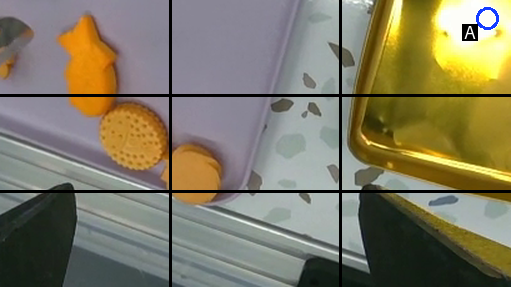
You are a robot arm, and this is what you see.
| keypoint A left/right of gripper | right |
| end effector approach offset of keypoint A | 11.0 centimetres |
